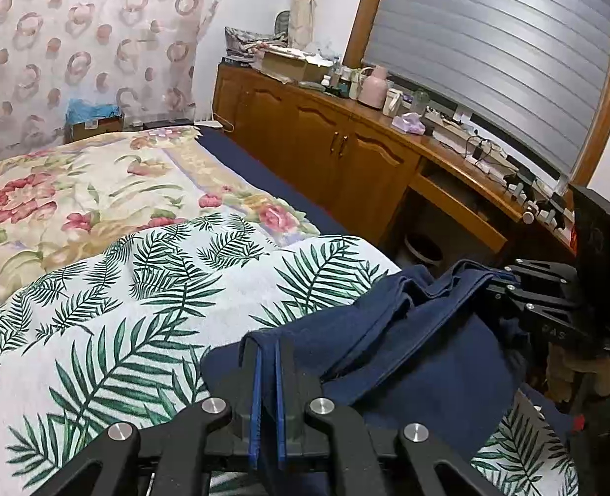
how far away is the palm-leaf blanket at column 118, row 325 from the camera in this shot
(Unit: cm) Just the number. 17.9
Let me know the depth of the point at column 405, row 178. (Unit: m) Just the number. 1.228
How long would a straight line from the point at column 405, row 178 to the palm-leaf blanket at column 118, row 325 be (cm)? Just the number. 124.0
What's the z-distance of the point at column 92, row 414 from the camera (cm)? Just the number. 13.1
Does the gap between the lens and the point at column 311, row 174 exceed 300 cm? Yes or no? no
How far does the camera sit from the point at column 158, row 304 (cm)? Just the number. 20.2
